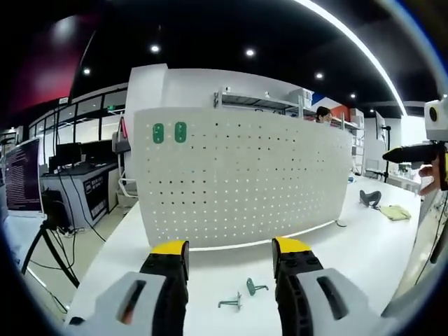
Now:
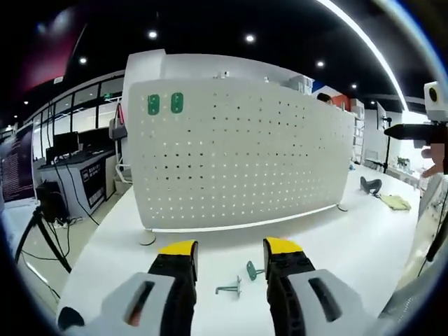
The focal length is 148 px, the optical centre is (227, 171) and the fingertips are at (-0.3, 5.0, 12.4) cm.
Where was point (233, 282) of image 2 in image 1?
[234, 297]
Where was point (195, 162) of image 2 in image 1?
[199, 189]
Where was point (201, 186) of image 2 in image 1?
[205, 210]
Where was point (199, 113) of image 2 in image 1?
[202, 141]
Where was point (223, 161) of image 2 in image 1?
[225, 187]
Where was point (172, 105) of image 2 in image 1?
[176, 134]
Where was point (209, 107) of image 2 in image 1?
[211, 136]
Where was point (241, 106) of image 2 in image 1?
[241, 135]
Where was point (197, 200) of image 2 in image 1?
[201, 222]
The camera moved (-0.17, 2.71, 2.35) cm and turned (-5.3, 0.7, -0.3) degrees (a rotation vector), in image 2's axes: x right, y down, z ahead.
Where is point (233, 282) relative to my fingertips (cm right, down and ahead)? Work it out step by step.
Match in image 1: (234, 297)
Lens distortion: too large to triangulate
Estimated depth ≈ 21.7 cm
Right of the camera ≈ 1.1 cm
Down from the camera ≈ 20.6 cm
From the fingertips = (right, down, depth) - fingertips = (1.1, 20.6, 21.7) - (-0.3, 5.0, 12.4) = (1.4, 15.6, 9.3) cm
Between the fingers? no
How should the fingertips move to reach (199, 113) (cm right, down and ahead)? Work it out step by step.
Match in image 1: (202, 141)
Lens distortion: too large to triangulate
Estimated depth ≈ 28.4 cm
Right of the camera ≈ -5.8 cm
Down from the camera ≈ -11.9 cm
From the fingertips = (right, down, depth) - fingertips = (-5.8, -11.9, 28.4) - (-0.3, 5.0, 12.4) = (-5.5, -16.9, 16.0) cm
Between the fingers? no
